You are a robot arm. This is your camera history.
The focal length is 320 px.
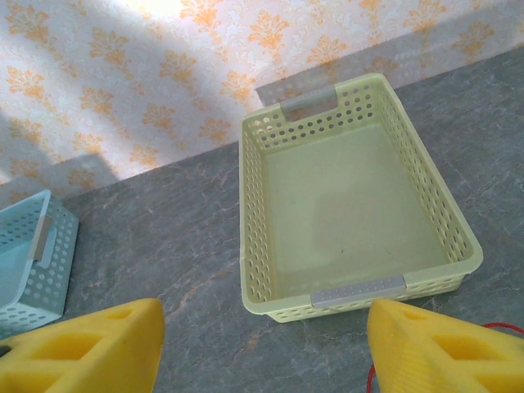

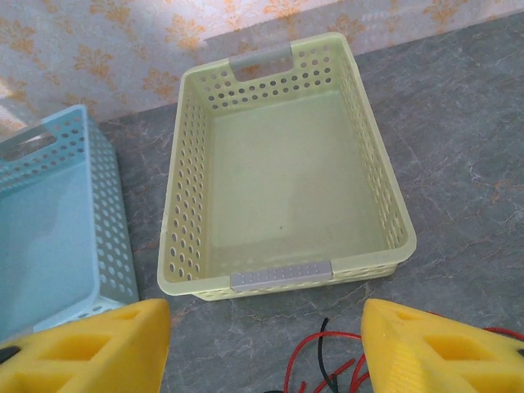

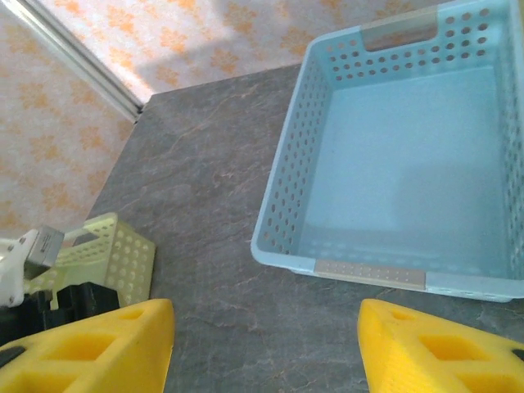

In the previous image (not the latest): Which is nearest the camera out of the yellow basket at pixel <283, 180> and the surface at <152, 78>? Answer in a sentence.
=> It looks like the yellow basket at pixel <283, 180> is nearer.
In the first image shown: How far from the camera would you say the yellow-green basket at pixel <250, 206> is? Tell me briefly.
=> That's 38.8 centimetres.
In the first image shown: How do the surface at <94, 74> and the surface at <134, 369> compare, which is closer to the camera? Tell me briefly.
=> The surface at <134, 369> is closer.
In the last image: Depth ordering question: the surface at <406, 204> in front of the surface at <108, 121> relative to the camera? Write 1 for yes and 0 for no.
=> 1
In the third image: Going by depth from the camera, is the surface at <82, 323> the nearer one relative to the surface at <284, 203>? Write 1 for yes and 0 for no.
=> 1
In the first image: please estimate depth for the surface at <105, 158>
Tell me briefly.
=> The depth is 58.5 centimetres.
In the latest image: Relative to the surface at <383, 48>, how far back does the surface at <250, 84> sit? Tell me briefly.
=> The surface at <250, 84> is 17.7 centimetres farther back.
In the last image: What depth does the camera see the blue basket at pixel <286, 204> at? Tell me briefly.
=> The blue basket at pixel <286, 204> sits about 33.8 centimetres away.
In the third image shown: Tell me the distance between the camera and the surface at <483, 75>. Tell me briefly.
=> The surface at <483, 75> sits about 35.8 centimetres away.
